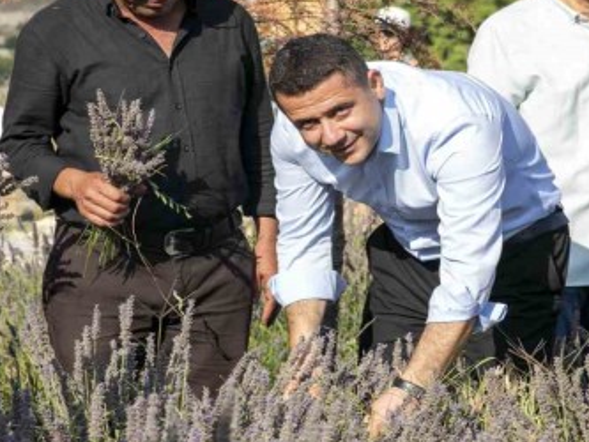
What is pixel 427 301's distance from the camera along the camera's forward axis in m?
4.38

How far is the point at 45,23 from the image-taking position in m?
4.22

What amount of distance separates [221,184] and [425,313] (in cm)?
67

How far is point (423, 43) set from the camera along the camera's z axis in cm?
619

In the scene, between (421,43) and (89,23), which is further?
(421,43)

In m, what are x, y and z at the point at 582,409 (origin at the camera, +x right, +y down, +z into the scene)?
(0.70, 0.46, 3.75)

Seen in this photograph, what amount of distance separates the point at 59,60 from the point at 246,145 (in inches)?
23.8

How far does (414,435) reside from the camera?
10.6 ft

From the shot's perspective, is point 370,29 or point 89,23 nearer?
point 89,23

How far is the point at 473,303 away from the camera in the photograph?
3718 millimetres

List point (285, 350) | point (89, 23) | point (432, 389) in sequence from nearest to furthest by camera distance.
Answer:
point (432, 389)
point (89, 23)
point (285, 350)

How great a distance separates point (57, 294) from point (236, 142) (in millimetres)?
643

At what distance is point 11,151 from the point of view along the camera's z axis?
4185 mm

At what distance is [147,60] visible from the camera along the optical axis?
4.22 m

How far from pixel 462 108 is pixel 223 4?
89 centimetres

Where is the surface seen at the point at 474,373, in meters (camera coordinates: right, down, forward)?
(0.51, 0.43, 4.37)

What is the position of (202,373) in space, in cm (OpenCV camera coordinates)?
(-25, 42, 432)

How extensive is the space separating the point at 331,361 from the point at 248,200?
0.78 m

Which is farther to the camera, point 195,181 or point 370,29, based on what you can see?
point 370,29

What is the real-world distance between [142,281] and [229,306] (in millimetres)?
265

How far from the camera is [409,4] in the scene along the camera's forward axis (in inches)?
245

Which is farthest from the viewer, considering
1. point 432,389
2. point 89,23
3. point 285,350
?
point 285,350

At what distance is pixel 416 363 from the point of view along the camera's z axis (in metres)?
3.67
